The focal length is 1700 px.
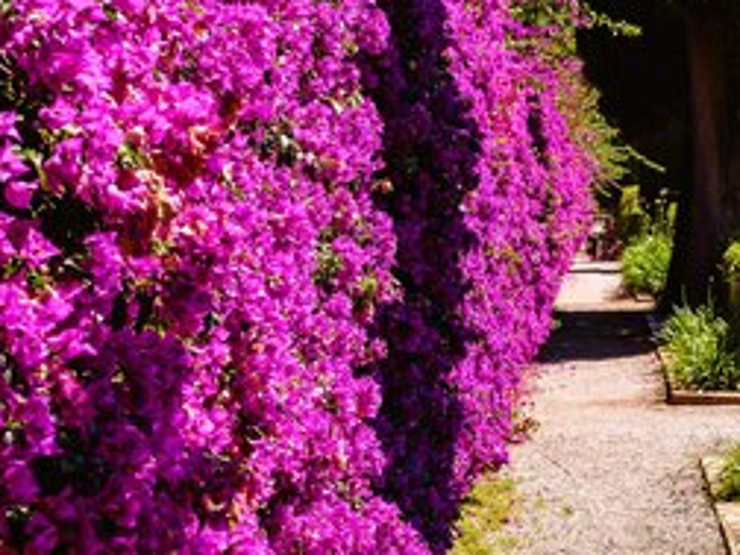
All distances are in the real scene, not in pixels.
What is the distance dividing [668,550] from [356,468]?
4.59 metres

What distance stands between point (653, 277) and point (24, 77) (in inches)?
923

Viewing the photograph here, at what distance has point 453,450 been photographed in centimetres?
689

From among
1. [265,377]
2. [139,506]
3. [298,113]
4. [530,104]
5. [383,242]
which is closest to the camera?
[139,506]

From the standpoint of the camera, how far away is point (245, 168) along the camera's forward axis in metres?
3.89

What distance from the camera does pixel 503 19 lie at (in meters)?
9.37

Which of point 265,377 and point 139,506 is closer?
point 139,506

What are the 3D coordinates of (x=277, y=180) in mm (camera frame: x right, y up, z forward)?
(-232, 245, 4336)

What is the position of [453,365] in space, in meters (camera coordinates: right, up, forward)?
(0.34, -0.35, 6.80)

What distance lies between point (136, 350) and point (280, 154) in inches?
75.7

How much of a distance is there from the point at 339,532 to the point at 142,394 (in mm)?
1878

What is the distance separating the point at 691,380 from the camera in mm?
14564

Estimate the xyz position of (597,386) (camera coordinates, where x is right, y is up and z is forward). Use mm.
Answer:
(2078, -993, 15381)

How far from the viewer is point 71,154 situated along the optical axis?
8.24ft

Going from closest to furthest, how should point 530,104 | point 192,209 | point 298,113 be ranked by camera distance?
point 192,209, point 298,113, point 530,104

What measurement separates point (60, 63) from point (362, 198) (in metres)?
2.93

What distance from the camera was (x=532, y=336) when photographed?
1299 cm

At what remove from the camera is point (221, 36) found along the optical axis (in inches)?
144

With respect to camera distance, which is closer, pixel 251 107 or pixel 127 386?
pixel 127 386

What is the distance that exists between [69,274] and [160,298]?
415 mm

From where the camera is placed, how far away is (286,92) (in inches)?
177

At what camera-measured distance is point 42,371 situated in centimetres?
243

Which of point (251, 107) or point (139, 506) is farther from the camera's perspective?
point (251, 107)
